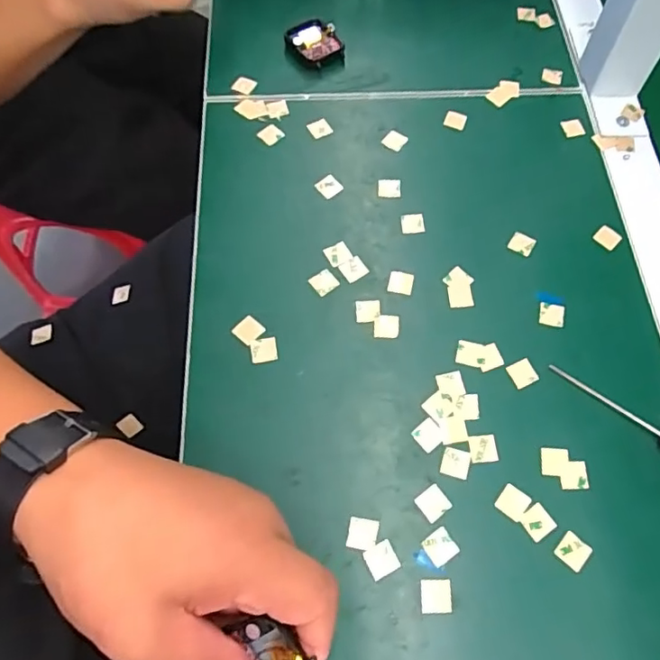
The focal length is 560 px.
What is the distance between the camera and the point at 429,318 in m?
0.353

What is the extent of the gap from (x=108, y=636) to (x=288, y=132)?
1.108 ft

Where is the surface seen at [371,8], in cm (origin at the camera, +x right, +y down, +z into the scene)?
(3.8, -28.6, 49.0)

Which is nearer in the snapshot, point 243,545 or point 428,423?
point 243,545

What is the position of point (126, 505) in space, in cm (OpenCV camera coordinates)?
(-8.0, 7.0, 23.2)

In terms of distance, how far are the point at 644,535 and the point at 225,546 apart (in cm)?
22.5

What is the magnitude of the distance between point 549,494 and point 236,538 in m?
0.177

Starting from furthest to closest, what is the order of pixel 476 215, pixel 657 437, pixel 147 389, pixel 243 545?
1. pixel 147 389
2. pixel 476 215
3. pixel 657 437
4. pixel 243 545

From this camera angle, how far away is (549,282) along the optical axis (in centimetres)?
36.1

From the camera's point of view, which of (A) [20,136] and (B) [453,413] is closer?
(B) [453,413]

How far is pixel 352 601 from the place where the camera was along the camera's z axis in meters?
0.289

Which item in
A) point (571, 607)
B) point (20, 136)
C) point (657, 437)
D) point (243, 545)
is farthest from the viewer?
point (20, 136)

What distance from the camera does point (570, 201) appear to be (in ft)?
1.269

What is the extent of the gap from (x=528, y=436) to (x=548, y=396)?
0.029 meters

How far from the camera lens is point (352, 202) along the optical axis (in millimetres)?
395

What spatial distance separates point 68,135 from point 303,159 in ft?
1.118

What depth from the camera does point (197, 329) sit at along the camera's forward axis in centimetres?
35.9

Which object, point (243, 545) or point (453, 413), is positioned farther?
point (453, 413)

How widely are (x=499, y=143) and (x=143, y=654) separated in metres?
0.387

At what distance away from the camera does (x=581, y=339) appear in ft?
1.119

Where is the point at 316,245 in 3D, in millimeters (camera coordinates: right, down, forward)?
(-8, -57, 380)

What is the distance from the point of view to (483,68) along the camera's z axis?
43.7 centimetres

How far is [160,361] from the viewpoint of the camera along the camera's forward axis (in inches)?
17.20
